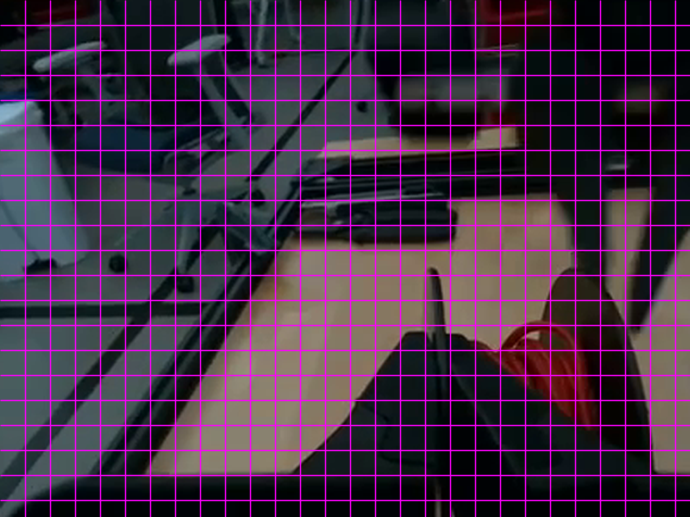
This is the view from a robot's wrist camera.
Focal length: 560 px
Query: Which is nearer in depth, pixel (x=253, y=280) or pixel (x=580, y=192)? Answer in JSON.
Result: {"estimate": "pixel (x=580, y=192)"}
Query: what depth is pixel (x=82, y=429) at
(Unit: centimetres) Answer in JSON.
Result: {"estimate_cm": 152}
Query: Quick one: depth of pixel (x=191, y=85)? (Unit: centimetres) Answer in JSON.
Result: {"estimate_cm": 192}
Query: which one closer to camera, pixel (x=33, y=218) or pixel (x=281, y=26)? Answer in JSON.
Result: {"estimate": "pixel (x=33, y=218)"}
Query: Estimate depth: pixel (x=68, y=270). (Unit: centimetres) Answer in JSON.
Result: {"estimate_cm": 230}
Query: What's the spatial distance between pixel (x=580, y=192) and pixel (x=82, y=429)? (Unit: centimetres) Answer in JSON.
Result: {"estimate_cm": 163}
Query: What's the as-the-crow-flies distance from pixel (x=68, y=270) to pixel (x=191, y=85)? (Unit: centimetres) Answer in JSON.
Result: {"estimate_cm": 93}
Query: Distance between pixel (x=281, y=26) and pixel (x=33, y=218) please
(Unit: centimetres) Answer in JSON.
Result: {"estimate_cm": 334}
